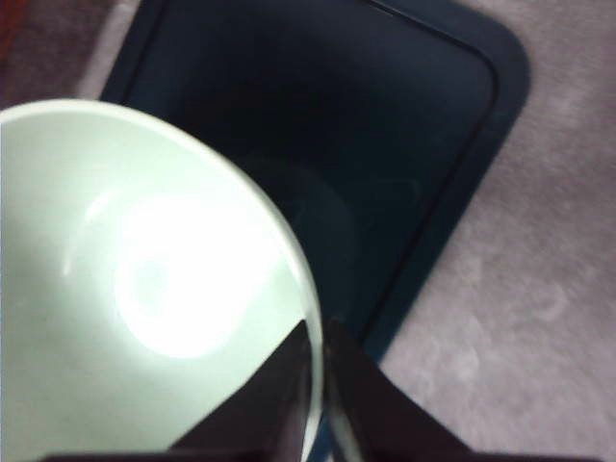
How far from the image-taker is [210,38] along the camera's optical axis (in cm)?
18.3

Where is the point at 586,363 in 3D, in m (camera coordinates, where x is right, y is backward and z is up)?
(0.108, -0.175, -0.053)

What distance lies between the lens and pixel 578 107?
0.551 feet

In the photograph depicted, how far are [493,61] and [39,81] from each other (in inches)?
7.69

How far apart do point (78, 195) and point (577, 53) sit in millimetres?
190

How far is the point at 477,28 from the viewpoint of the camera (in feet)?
0.537

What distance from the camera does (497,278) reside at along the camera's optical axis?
0.177m

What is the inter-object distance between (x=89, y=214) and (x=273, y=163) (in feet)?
0.236

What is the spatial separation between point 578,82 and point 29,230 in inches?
8.08

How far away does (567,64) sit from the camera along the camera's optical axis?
0.168 meters

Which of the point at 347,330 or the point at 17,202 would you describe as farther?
the point at 347,330

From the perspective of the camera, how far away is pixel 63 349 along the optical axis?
0.158 m

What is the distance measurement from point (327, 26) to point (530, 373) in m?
0.163

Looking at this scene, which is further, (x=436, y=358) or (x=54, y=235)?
(x=436, y=358)

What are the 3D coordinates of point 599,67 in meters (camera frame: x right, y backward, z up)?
(0.108, -0.166, 0.062)

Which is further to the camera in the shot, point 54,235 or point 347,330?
point 347,330

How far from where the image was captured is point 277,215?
0.106 meters

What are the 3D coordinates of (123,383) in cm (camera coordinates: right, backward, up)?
(-7.1, -16.2, -5.7)

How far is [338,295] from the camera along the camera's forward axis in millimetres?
183

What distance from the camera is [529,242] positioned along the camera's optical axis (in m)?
0.174

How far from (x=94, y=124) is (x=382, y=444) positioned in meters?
0.109
